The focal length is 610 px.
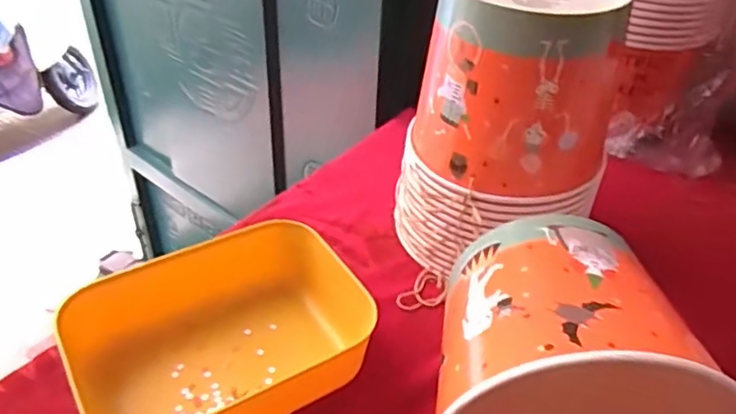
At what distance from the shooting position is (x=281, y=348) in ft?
1.509

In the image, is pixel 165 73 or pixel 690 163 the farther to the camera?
pixel 165 73

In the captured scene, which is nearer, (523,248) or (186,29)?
(523,248)

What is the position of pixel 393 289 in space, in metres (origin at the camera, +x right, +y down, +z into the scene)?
(0.021, 0.069, 0.508)

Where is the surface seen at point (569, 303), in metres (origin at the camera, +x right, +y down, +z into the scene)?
(0.102, 0.049, 0.307)

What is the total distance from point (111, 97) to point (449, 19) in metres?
1.062

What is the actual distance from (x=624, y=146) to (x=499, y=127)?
0.306 m

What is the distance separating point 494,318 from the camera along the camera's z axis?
1.059 ft

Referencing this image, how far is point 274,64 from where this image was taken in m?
0.856

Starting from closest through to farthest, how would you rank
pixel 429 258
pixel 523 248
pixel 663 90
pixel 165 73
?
1. pixel 523 248
2. pixel 429 258
3. pixel 663 90
4. pixel 165 73

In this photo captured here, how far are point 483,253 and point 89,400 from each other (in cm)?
27.3

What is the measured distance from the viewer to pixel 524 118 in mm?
419

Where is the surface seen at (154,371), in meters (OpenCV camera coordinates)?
(-0.150, 0.116, 0.424)

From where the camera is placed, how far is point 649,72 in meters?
0.629

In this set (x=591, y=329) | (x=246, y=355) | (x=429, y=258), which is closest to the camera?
(x=591, y=329)

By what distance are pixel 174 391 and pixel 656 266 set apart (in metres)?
0.538

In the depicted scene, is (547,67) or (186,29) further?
(186,29)

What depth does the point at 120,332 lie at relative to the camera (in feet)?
1.386

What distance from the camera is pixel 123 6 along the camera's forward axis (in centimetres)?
115.3

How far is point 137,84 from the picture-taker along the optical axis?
125.7cm

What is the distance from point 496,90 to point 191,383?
0.296 m

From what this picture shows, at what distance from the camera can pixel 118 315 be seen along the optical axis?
0.421 meters

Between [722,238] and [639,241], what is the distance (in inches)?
3.33
